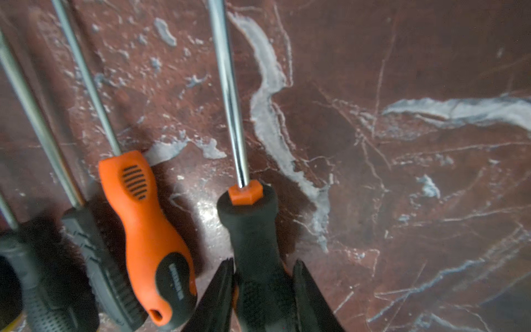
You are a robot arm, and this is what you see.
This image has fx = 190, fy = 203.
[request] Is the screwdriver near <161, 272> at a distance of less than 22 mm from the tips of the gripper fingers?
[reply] No
